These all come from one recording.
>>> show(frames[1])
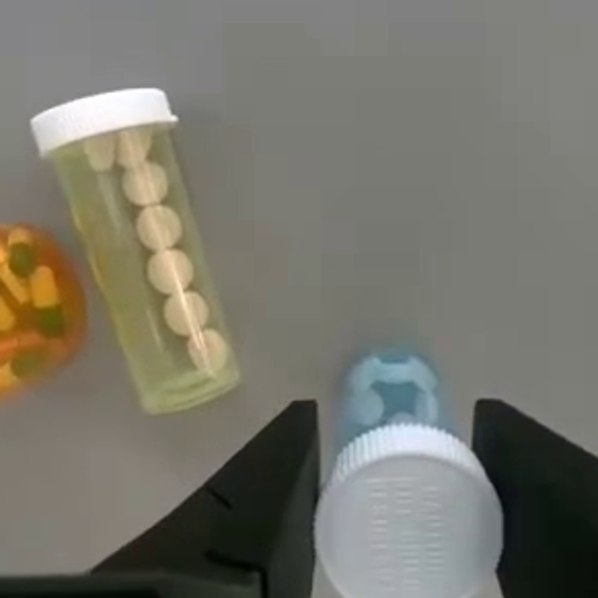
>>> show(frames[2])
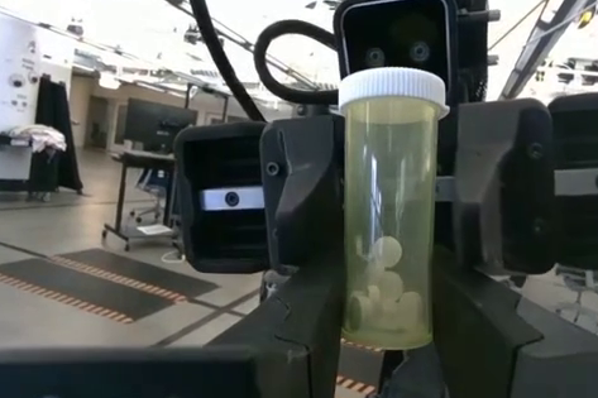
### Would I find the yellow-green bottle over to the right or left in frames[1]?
Left.

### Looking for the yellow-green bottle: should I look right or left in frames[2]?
Right.

